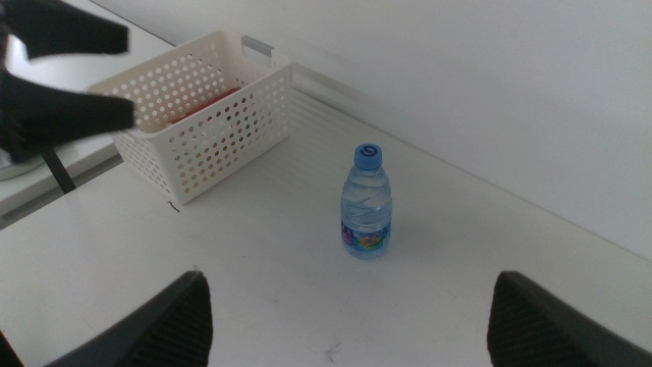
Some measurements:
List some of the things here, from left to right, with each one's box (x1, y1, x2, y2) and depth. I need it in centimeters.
- white plastic basket: [90, 32, 291, 204], 62.5 cm
- blue plastic water bottle: [341, 144, 392, 259], 52.4 cm

